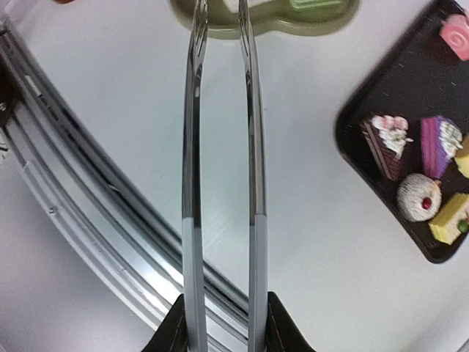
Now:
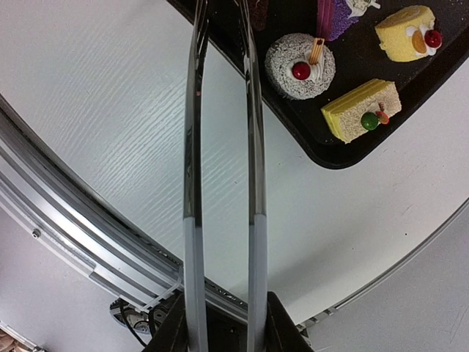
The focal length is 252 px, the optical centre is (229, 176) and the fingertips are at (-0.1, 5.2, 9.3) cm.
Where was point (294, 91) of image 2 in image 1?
[419, 216]
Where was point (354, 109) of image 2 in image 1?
[452, 220]
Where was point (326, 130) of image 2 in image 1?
[431, 237]
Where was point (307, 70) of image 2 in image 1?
[430, 202]
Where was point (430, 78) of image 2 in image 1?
out of view
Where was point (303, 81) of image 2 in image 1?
[427, 209]
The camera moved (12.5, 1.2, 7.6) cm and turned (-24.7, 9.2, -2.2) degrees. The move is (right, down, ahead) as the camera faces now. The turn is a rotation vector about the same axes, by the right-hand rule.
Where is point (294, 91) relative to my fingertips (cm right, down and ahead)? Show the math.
Same point in image 1: (419, 216)
Lens distortion: too large to triangulate
Estimated depth ≈ 17.7 cm
Right of the camera ≈ 4.8 cm
Down from the camera ≈ -6.4 cm
Offset = (right, down, depth) - fingertips = (4.8, -6.4, 17.7) - (-0.1, 5.2, 9.3) = (4.9, -11.6, 8.4) cm
Between the fingers? no
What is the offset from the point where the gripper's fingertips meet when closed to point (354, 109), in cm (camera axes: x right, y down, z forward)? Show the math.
Same point in image 1: (452, 220)
Lens distortion: too large to triangulate
Estimated depth ≈ 17.7 cm
Right of the camera ≈ 9.8 cm
Down from the camera ≈ -5.3 cm
Offset = (right, down, depth) - fingertips = (9.8, -5.3, 17.7) - (-0.1, 5.2, 9.3) = (9.9, -10.5, 8.4) cm
Between the fingers? no
